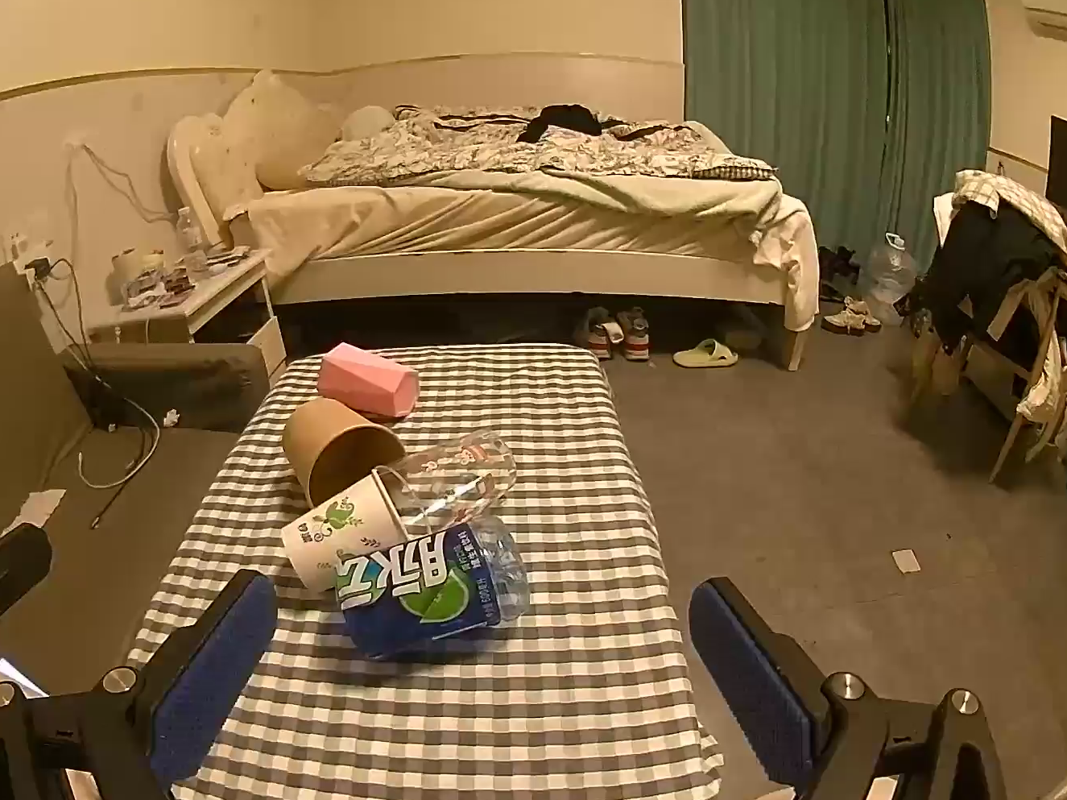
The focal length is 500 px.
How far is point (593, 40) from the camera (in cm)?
206.6
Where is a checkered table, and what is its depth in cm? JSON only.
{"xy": [470, 763], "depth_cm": 23.7}
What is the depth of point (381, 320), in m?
1.82
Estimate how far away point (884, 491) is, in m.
1.04
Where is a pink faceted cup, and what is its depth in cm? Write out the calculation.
Position in the image: (370, 380)
Opposite edges: (321, 367), (416, 400)
Span in pixels = √((416 − 321)² + (400 − 367)²) = 101 px
Real span ≈ 10.7 cm
Distance = focal length × real span / span in pixels = 500 × 10.7 / 101 = 53.0 cm
